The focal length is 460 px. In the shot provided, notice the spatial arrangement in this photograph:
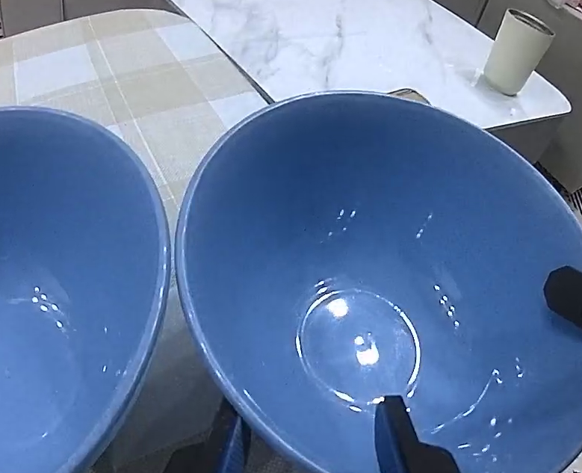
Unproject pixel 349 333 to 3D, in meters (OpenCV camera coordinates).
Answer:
(0.033, 0.054, 0.251)

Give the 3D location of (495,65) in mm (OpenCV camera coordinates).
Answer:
(466, -414, 943)

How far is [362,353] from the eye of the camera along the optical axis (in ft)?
0.80

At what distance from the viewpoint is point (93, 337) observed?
21.1 cm

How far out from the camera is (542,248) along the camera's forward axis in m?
0.23

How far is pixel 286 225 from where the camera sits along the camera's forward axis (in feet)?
0.79

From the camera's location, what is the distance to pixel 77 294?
22.4 centimetres

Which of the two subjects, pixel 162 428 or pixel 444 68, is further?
pixel 444 68

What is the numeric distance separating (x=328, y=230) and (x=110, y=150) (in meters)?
0.13

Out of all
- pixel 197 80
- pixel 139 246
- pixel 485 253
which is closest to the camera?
pixel 139 246

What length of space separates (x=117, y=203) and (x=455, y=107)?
2.266ft

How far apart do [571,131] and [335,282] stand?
1536mm

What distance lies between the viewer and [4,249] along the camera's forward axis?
235mm

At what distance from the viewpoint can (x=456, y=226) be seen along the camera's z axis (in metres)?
0.27

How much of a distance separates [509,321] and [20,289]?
0.28 meters

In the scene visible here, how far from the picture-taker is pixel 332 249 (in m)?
0.27

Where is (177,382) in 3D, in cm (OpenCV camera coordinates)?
(-6.9, 8.5, 25.7)

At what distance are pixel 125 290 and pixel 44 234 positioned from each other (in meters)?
0.08

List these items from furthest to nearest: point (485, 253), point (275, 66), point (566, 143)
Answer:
point (566, 143), point (275, 66), point (485, 253)

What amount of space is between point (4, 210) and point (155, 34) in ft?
1.25

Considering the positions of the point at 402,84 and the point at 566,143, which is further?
the point at 566,143

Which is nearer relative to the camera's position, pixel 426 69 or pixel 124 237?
pixel 124 237

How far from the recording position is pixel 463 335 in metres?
0.25
